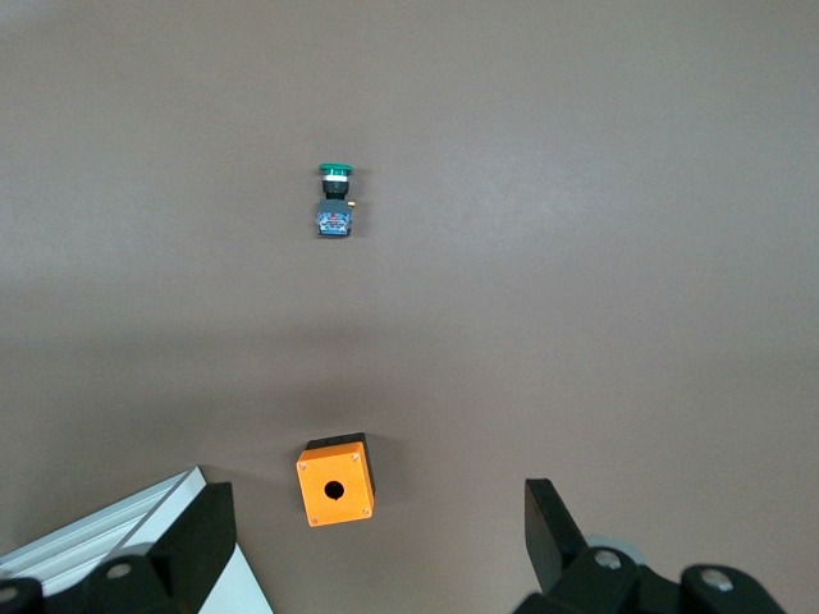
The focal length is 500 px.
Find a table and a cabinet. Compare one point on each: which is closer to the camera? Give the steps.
Table: at (380, 537), depth ≈ 62.3 cm
Cabinet: at (337, 480), depth ≈ 54.7 cm
Compare the depths: 54.7 < 62.3
Closer to the camera: cabinet
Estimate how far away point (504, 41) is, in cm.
55.2
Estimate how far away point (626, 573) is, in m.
0.100
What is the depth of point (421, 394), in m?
0.601
